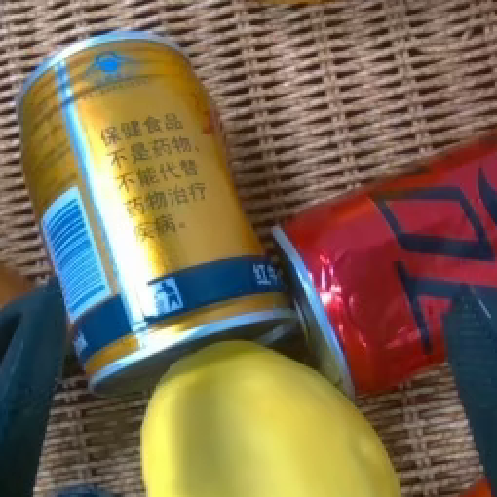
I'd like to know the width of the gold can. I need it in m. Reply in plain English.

To fit around the gold can, the fingers should spread 0.057 m.

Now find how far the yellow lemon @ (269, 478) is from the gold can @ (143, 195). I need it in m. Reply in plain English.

The straight-line distance between the gold can and the yellow lemon is 0.084 m.

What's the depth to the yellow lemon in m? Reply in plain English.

From the lens, the yellow lemon is about 0.144 m away.

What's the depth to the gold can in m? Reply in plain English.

Seen from the camera, the gold can lies at a depth of 0.176 m.

